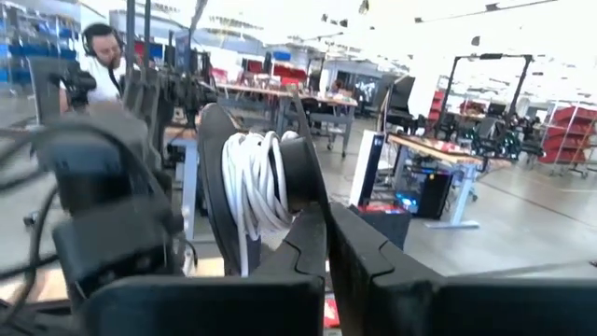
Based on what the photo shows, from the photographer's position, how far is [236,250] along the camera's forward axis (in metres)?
0.111

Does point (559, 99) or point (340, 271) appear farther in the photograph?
point (559, 99)

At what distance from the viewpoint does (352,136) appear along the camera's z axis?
18.157 feet

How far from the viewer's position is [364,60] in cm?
506.3

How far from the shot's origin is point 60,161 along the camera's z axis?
183 millimetres

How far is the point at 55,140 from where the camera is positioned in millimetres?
188

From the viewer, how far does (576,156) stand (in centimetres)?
488.6

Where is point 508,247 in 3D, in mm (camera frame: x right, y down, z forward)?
(1979, 773, 2769)

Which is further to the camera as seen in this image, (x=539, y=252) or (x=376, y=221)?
(x=539, y=252)

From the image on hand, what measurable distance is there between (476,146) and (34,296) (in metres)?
3.389

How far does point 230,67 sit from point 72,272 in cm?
500.8

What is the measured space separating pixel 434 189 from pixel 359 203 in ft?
3.800

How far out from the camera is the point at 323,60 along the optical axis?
517.8 cm

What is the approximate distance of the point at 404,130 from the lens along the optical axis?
11.981 feet

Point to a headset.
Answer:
(90, 47)

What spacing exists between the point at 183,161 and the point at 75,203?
2.048m

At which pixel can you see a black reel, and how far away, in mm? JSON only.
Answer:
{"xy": [214, 177], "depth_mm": 107}

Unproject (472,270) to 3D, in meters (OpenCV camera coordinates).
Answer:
(1.383, 0.829, 2.340)

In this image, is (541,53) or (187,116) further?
(541,53)
